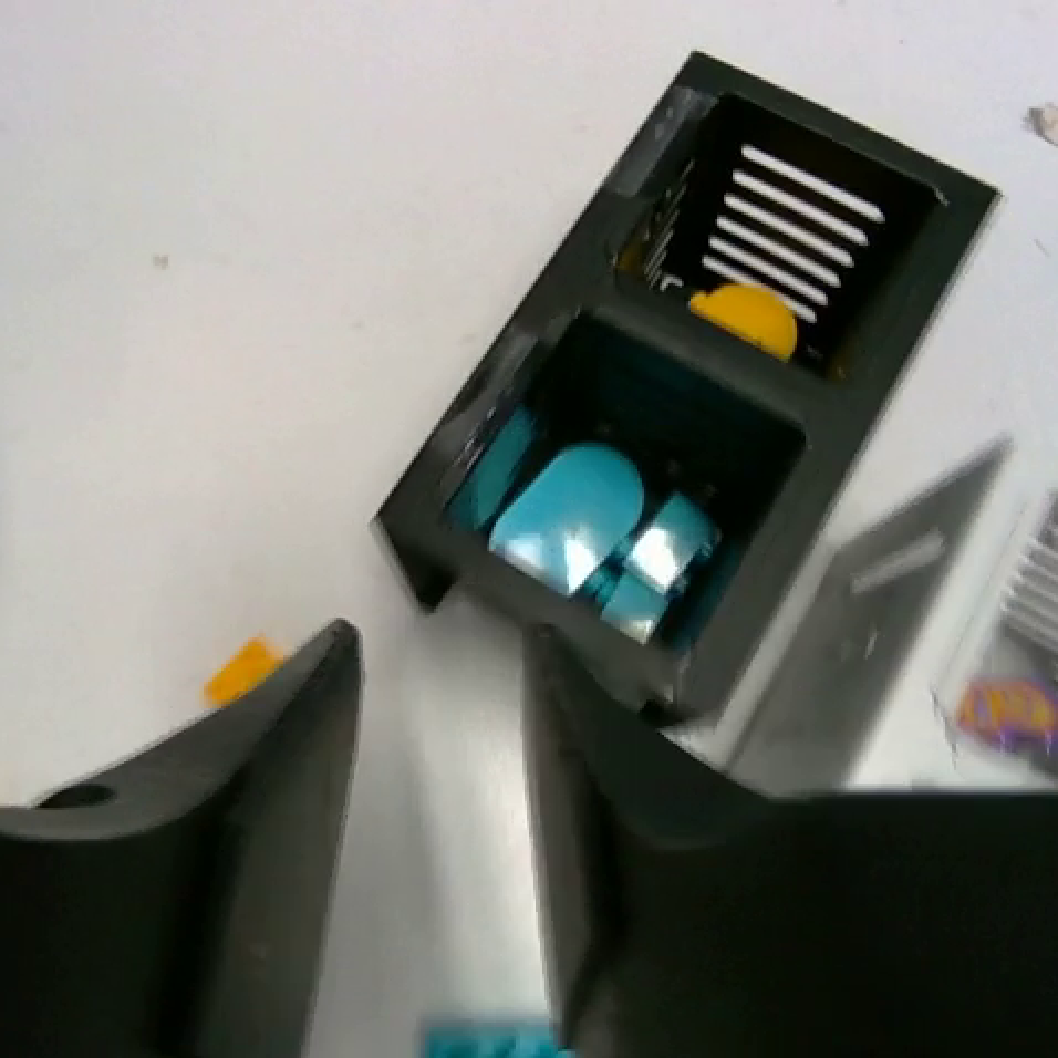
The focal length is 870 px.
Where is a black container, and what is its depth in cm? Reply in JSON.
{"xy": [740, 182], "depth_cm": 30.3}
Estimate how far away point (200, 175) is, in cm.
42.0
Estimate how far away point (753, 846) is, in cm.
3.7
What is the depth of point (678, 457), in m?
0.300
